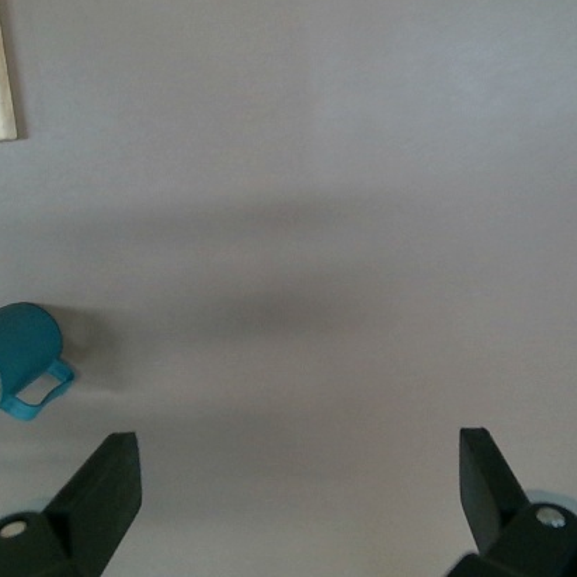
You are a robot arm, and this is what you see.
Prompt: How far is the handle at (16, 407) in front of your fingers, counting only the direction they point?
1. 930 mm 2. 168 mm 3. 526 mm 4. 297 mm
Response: 4

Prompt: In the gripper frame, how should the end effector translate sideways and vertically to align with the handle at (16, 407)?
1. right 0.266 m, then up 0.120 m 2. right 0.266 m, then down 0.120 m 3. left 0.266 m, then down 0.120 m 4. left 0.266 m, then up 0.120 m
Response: 3

